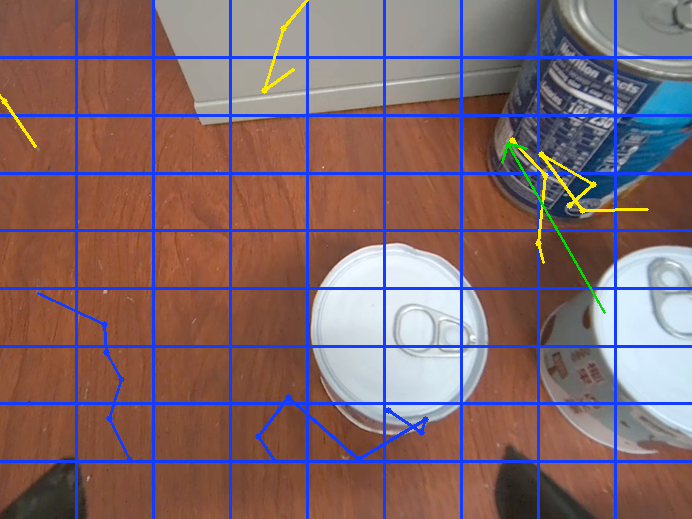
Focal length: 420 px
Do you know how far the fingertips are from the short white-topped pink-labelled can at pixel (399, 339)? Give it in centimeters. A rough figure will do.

10

